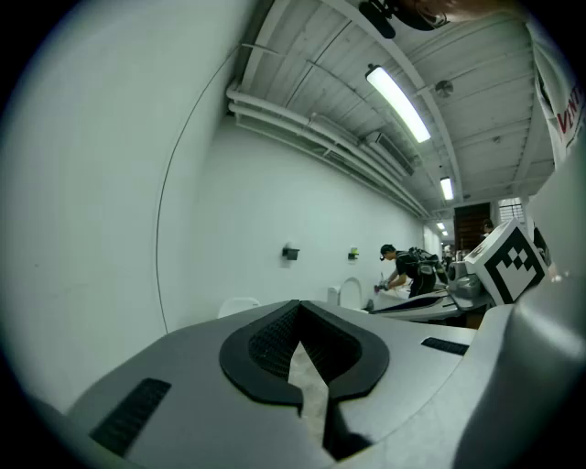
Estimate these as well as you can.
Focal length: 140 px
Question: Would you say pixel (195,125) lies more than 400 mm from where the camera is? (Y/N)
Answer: Y

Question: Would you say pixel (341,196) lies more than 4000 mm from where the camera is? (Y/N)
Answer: N

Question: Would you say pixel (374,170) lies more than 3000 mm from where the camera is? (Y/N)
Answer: N

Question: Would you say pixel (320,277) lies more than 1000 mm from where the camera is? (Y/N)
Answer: Y

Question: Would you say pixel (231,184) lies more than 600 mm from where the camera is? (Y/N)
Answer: Y

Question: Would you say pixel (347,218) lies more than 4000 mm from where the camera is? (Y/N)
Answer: N

